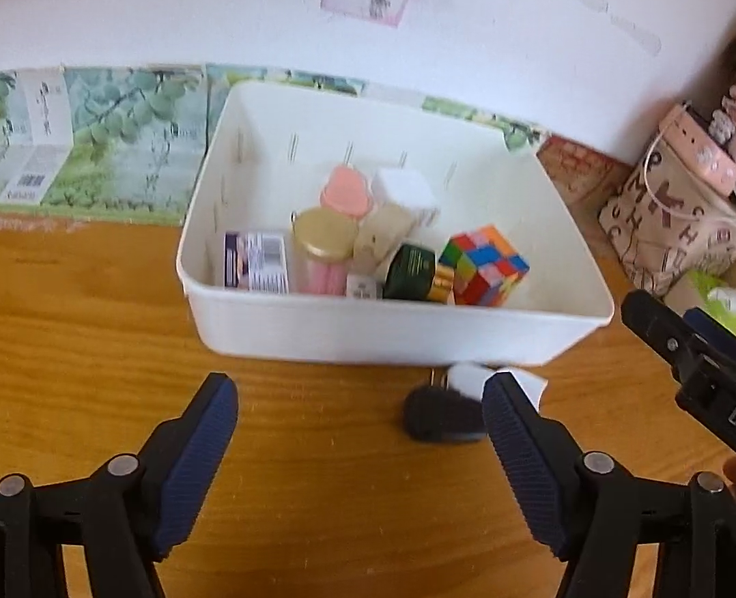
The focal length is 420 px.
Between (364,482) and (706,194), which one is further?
(706,194)

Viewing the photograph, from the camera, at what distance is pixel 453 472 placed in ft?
0.902

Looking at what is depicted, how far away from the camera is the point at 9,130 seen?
1.024ft

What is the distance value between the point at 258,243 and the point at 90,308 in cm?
14.2

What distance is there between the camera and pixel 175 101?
0.342m

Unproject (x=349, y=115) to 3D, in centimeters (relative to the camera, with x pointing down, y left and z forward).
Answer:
(-18.0, 1.8, 38.3)

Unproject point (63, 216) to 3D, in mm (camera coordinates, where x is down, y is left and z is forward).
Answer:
(-70, 276, 303)

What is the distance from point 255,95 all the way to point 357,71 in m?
0.099

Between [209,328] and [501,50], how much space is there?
14.13 inches

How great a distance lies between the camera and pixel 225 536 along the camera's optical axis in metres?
0.211

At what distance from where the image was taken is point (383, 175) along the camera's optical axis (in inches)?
15.65

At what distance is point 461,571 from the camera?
23.1 centimetres

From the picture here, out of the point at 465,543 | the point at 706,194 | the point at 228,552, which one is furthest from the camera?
the point at 706,194

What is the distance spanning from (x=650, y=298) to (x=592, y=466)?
120 millimetres

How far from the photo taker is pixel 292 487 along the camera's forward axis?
24.2 cm

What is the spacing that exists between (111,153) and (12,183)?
4.63 inches

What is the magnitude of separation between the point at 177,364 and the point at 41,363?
0.350ft

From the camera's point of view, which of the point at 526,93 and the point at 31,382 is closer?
the point at 31,382

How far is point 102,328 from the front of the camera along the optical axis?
262 millimetres

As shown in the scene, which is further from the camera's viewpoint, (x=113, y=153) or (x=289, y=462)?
(x=113, y=153)

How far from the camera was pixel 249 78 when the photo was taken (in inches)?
13.36

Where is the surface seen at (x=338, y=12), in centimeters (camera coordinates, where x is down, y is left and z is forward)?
(-24.6, 2.4, 30.1)

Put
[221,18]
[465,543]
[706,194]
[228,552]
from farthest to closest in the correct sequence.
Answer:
[706,194] → [221,18] → [465,543] → [228,552]
